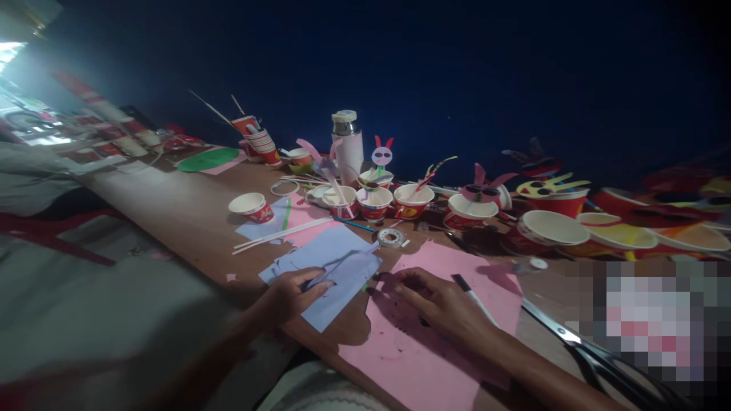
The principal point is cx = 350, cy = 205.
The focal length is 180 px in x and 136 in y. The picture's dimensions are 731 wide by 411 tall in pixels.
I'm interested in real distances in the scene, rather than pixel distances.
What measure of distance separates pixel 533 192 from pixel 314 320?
465 mm

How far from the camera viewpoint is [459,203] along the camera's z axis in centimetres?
32.2

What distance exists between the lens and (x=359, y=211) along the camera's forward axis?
413mm

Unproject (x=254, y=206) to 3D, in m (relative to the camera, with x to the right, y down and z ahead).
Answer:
(-0.202, 0.004, 0.377)

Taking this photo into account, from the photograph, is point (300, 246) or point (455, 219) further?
point (300, 246)

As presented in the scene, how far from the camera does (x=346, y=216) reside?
0.40m

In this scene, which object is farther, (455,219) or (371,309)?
(455,219)

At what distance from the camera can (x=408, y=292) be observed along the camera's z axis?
0.751 feet

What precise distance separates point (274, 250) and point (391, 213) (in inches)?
10.87

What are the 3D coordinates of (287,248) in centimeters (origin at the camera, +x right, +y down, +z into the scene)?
(-13.2, 11.9, 37.3)

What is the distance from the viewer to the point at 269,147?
23.76 inches

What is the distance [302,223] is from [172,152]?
0.95 m

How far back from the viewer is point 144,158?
33.75 inches

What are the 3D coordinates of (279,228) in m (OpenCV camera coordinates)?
(-0.164, 0.073, 0.417)

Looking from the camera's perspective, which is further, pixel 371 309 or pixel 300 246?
pixel 300 246

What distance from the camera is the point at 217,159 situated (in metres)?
0.77

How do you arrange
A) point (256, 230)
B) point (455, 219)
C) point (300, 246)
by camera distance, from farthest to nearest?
point (256, 230)
point (300, 246)
point (455, 219)

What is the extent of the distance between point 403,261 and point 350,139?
340 mm

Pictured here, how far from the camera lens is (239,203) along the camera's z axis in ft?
1.26

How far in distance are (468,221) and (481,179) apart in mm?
113

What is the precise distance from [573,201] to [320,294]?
1.478 ft

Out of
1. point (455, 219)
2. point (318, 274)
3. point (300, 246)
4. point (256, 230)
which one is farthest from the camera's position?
point (256, 230)

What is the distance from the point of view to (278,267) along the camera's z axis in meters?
0.34
